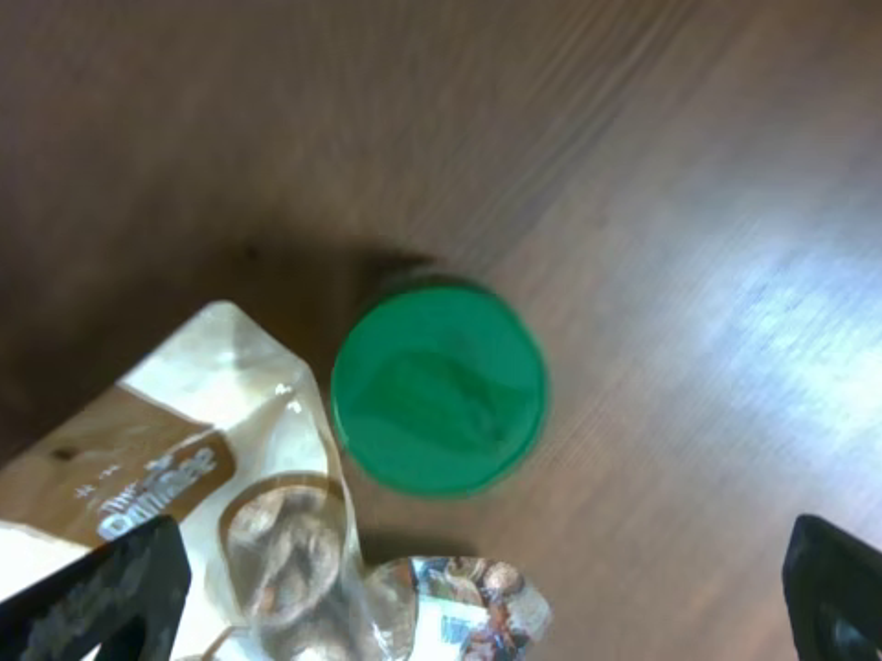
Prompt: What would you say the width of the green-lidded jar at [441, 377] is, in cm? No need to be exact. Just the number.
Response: 7

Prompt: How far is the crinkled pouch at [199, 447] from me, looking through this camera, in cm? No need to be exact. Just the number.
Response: 23

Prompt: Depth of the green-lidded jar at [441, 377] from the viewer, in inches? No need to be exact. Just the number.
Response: 7

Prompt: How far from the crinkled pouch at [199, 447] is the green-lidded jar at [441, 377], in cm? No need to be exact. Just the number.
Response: 11

